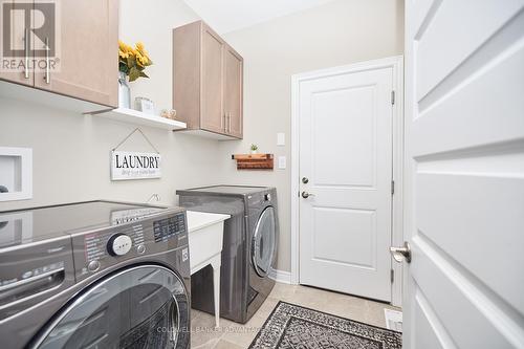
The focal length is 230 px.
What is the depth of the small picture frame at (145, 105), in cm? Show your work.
Endpoints: (134, 105), (154, 105)
Physical size ≈ 14.2 cm
Apparent size = 154 − 134 = 20 px
Distance = focal length × physical size / apparent size = 230 × 14.2 / 20 = 163.3 cm
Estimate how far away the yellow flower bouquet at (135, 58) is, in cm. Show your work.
Endpoints: (136, 42), (136, 80)
Physical size ≈ 24.2 cm
Apparent size = 80 − 42 = 38 px
Distance = focal length × physical size / apparent size = 230 × 24.2 / 38 = 146.5 cm
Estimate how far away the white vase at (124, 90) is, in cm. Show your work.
Endpoints: (123, 72), (124, 108)
Physical size ≈ 23.0 cm
Apparent size = √((124 − 123)² + (108 − 72)²) = 36 px
Distance = focal length × physical size / apparent size = 230 × 23.0 / 36 = 146.9 cm
